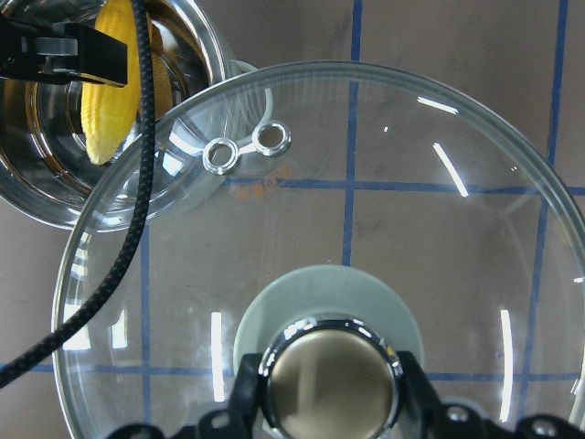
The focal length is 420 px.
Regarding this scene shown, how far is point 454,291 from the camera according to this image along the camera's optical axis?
0.49 meters

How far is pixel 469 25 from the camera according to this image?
47.6 centimetres

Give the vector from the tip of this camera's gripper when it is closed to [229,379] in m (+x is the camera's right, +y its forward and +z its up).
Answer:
(-0.056, 0.118, -0.047)

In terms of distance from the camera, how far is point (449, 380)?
498mm

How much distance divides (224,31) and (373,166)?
0.23m

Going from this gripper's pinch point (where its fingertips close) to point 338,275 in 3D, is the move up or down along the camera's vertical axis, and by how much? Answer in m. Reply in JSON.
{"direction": "up", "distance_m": 0.039}

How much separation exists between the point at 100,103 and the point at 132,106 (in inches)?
1.16

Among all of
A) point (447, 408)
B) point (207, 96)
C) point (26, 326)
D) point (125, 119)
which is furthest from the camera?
point (26, 326)

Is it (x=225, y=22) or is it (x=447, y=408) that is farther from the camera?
(x=225, y=22)

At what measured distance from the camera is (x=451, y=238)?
1.562ft

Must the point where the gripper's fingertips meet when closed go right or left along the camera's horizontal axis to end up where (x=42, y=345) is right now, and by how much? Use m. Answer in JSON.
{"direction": "left", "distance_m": 0.121}

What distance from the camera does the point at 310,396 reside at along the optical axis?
0.13 meters

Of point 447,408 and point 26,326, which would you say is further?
point 26,326

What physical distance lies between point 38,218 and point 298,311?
0.32m

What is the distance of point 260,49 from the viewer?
477mm

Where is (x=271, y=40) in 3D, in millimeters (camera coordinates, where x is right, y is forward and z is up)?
(-30, 476, 198)

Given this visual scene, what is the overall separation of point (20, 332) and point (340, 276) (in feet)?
1.73

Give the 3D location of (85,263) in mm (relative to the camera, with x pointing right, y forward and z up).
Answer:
(-100, 198, -22)

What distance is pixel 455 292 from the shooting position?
48.9 cm

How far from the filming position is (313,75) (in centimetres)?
19.4

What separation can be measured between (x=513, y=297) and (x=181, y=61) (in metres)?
0.47

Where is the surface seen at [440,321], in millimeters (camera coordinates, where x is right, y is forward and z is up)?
(166, 495, -123)

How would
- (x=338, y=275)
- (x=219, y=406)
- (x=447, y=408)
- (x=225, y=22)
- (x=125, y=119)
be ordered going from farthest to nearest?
(x=225, y=22) > (x=125, y=119) > (x=219, y=406) > (x=338, y=275) > (x=447, y=408)

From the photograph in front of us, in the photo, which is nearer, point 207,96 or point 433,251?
point 207,96

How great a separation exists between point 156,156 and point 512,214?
413mm

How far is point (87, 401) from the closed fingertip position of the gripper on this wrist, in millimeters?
118

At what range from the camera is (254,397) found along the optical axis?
126 mm
